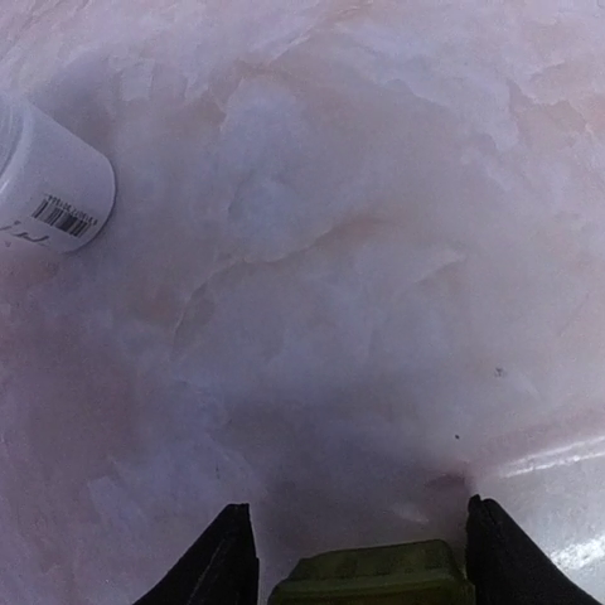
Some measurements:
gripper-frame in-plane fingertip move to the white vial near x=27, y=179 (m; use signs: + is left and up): (0.077, 0.077)
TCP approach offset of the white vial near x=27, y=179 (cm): 2.3
